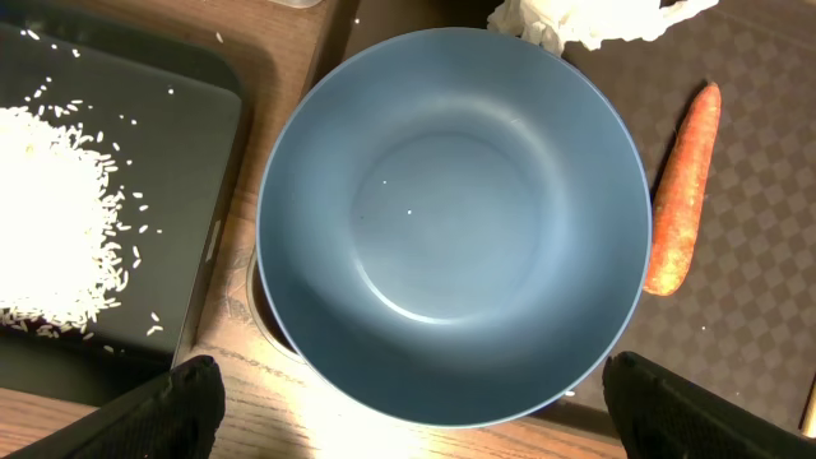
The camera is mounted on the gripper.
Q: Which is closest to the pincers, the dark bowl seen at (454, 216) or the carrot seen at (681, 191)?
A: the dark bowl
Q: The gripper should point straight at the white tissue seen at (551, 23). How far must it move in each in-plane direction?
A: right 8.0 cm; up 7.5 cm
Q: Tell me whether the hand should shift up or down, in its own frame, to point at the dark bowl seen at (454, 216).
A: down
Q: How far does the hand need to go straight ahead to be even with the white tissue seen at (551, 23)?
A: approximately 19.2 cm
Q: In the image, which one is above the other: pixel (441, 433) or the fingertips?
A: the fingertips
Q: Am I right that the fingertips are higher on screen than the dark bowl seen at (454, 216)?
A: no
